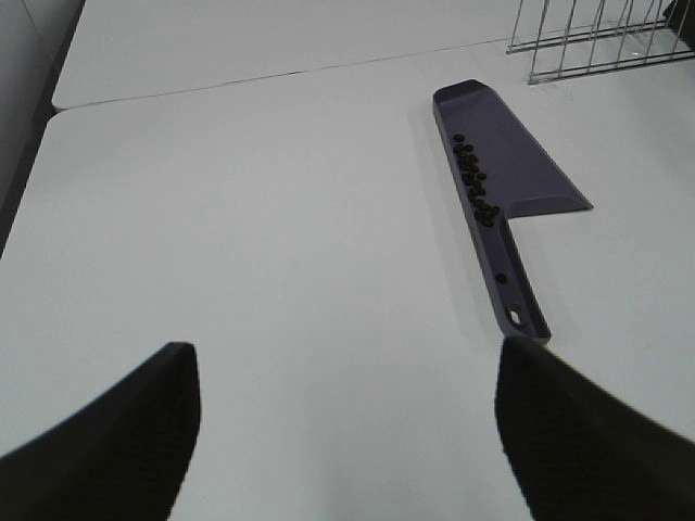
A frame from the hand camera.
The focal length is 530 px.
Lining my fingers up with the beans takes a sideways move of 13 cm to the right.
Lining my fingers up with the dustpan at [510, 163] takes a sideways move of 16 cm to the right.
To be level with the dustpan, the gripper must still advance 40 cm.
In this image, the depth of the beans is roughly 50 cm.
